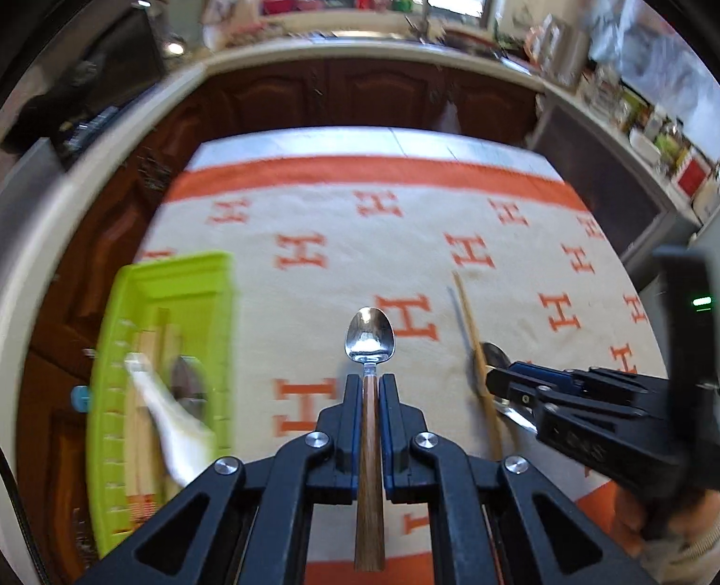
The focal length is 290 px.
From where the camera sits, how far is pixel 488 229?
0.314 metres

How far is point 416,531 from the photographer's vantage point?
14.9 centimetres

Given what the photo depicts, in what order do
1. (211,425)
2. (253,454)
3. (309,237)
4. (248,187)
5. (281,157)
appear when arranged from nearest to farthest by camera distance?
(211,425)
(253,454)
(309,237)
(248,187)
(281,157)

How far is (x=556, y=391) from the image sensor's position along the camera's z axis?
4.96 inches

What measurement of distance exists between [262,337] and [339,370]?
0.070 m

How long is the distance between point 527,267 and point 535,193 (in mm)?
179

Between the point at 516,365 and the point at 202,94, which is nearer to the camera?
the point at 516,365

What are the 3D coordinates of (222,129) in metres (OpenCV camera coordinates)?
(-0.440, -0.530, 0.748)

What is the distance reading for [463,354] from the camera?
8.94 inches

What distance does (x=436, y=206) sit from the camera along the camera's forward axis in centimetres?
32.9

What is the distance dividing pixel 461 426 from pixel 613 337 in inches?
9.18

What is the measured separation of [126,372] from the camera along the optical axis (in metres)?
0.184

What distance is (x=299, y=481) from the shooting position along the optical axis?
0.194ft

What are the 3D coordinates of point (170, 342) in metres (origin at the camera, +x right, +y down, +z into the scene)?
(-0.169, 0.042, 0.215)

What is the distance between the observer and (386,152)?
1.309 ft

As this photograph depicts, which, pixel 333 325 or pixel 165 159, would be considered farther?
pixel 165 159

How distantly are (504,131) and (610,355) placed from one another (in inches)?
36.78

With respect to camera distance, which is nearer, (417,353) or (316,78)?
(417,353)

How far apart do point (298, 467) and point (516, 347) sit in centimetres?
23.1

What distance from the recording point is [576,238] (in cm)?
32.8

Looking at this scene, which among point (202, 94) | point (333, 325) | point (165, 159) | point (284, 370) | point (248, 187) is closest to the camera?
point (284, 370)

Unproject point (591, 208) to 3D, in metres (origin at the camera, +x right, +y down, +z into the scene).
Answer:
(0.667, -0.260, 0.618)
